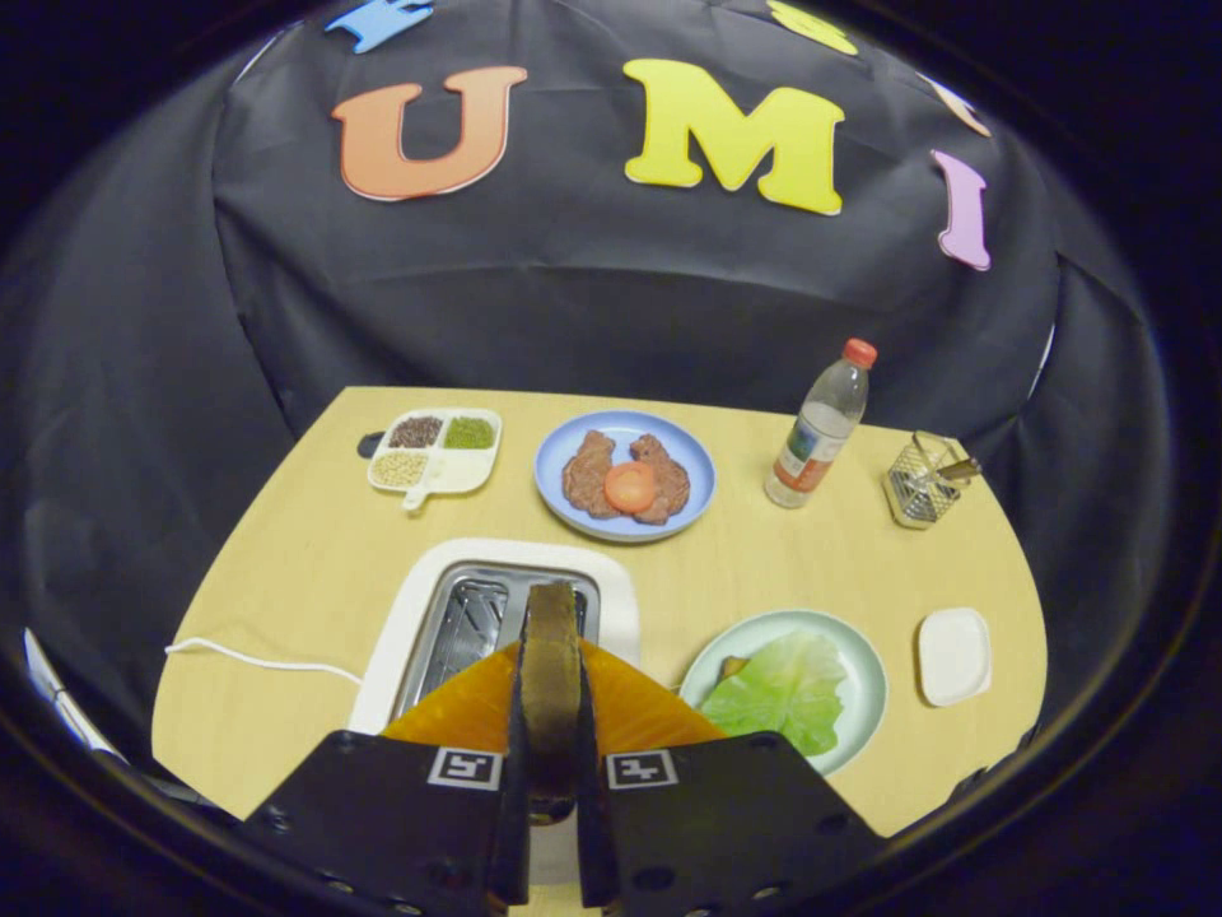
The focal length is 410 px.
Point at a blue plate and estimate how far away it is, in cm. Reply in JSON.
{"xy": [556, 450], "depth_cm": 48.7}
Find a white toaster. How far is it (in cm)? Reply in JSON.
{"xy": [415, 624], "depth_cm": 16.9}
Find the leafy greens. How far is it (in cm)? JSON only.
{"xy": [784, 690], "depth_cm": 23.6}
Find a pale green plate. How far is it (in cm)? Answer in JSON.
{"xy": [868, 674], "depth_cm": 23.9}
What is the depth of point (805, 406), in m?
0.366
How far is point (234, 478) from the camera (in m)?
0.660
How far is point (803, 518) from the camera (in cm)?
42.0
